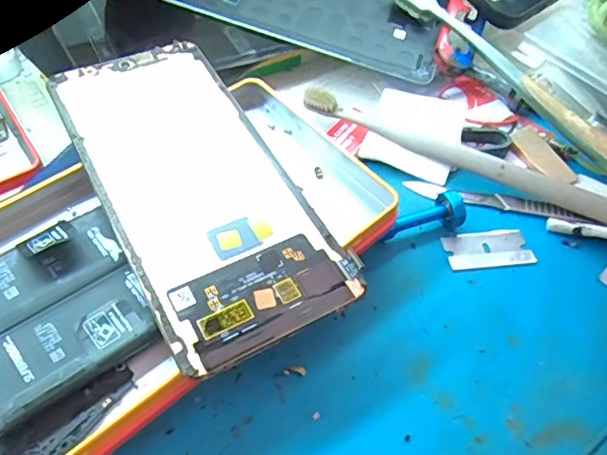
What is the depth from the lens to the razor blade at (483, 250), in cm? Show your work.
Opposite edges: (448, 261), (533, 253)
True size parallel to the image plane ≈ 3.9 cm
Size in the image = √((533 - 448)² + (261 - 253)²) = 85 px
Focal length ≈ 530 px
Distance from the camera = focal length × true size / size in the image = 530 × 3.9 / 85 = 24.3 cm
